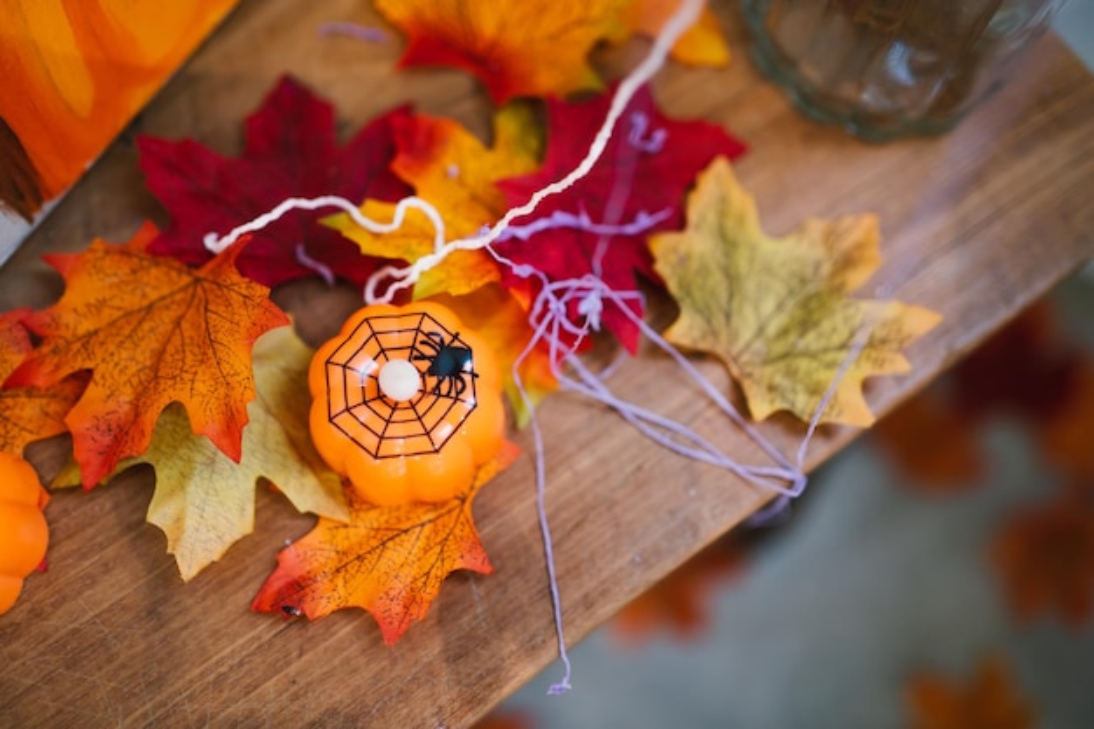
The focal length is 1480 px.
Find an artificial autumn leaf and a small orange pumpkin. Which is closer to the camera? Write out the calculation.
Artificial autumn leaf: pixel (783, 303), depth ≈ 43.0 cm
Small orange pumpkin: pixel (406, 404), depth ≈ 38.0 cm
Comparison: 38.0 < 43.0
Answer: small orange pumpkin
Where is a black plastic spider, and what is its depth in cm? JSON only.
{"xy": [444, 362], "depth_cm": 37.3}
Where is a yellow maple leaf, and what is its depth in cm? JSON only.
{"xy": [229, 485], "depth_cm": 39.4}
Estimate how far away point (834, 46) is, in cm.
44.5
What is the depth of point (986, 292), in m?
0.443
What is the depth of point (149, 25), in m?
0.424
